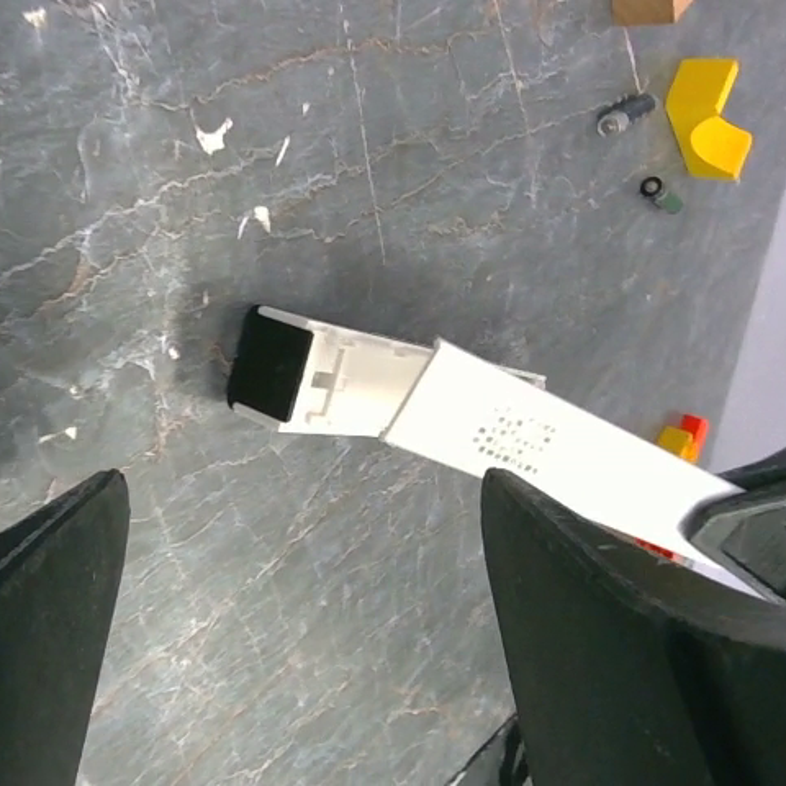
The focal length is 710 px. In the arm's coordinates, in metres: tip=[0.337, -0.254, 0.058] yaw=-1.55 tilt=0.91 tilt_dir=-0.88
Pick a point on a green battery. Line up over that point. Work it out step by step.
Green battery: at (654, 189)
Spot straight below the gripper: (169, 421)
Gap right in the picture ≈ 0.296 m
Gap up in the picture ≈ 0.039 m
Picture right, in the arm's axes = (cos(yaw), sin(yaw)) = (cos(-1.55), sin(-1.55)) = (0.021, -1.000)
Picture up, in the arm's axes = (-sin(yaw), cos(yaw)) = (1.000, 0.021)
Move = gap right · picture right + gap up · picture up = 0.296 · (0.021, -1.000) + 0.039 · (1.000, 0.021) = (0.045, -0.295) m
New position = tip + move = (0.337, -0.254) + (0.045, -0.295) = (0.382, -0.549) m
Length of the move = √(0.045² + (-0.295)²) = 0.298 m
Already lined up (within 0.02 m)? 0.298 ≥ 0.02, so no
